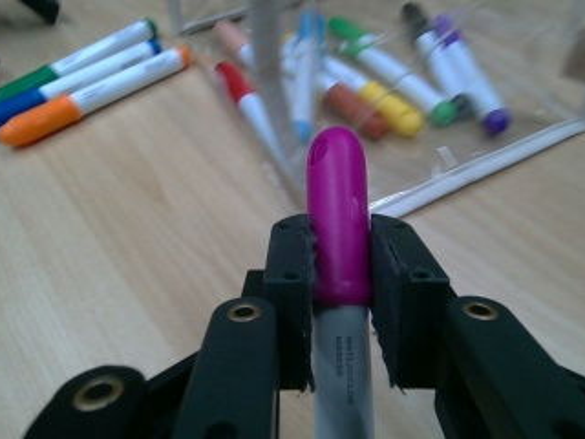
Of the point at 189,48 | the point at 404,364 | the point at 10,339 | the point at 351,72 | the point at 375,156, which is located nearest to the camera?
the point at 404,364

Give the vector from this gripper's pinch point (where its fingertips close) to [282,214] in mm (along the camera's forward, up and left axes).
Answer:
(101, 9, 18)

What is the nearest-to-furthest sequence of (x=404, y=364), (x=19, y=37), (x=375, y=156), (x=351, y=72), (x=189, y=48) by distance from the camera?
(x=404, y=364), (x=375, y=156), (x=351, y=72), (x=189, y=48), (x=19, y=37)

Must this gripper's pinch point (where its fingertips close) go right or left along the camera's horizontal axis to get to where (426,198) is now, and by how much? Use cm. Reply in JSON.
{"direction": "right", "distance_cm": 5.9}

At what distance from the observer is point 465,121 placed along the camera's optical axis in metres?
0.25

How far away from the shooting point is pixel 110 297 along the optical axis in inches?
7.39

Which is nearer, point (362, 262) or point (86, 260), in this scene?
point (362, 262)

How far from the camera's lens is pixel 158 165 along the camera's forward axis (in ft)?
0.78

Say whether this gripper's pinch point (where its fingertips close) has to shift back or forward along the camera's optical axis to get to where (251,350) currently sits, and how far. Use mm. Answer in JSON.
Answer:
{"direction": "back", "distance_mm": 53}

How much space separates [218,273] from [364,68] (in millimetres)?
187

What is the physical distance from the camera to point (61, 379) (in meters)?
0.17

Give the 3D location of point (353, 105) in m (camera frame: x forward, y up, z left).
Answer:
(0.244, 0.071, -0.038)

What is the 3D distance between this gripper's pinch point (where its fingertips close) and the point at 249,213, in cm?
10.9

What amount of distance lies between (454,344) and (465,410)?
0.035 feet

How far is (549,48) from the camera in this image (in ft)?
0.99

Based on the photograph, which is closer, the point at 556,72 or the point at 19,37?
the point at 556,72

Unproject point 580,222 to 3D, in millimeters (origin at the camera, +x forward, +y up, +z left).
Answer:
(202, -1, -151)

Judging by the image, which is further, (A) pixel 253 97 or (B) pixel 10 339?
(A) pixel 253 97

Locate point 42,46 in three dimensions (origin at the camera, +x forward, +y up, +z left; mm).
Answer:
(328, 141, 203)

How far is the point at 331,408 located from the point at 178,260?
135 mm

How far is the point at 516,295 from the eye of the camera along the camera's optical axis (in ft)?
0.59

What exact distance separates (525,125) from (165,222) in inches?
8.95

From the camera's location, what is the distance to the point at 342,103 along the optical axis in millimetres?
247

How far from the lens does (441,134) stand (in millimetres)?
244

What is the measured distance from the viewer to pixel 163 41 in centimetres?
32.4

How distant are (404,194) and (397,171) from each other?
0.078 ft
